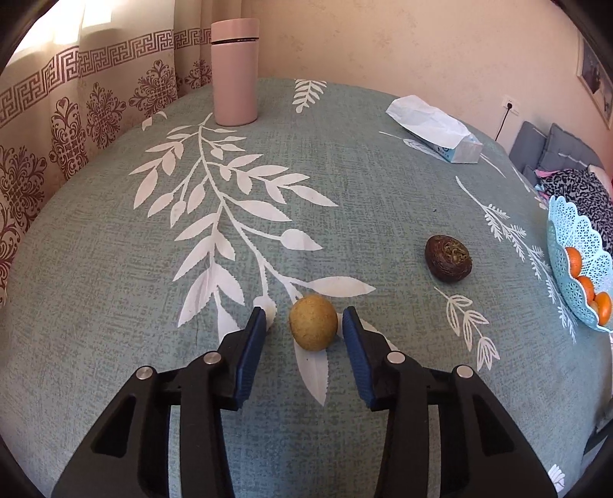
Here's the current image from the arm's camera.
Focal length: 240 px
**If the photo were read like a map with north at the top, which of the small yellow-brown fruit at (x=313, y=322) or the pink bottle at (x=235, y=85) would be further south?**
the small yellow-brown fruit

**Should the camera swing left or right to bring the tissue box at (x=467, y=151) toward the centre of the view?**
right

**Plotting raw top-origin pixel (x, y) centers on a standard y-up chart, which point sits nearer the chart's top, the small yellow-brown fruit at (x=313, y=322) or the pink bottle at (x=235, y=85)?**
the small yellow-brown fruit

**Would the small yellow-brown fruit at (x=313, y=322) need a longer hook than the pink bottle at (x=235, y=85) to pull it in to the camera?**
no

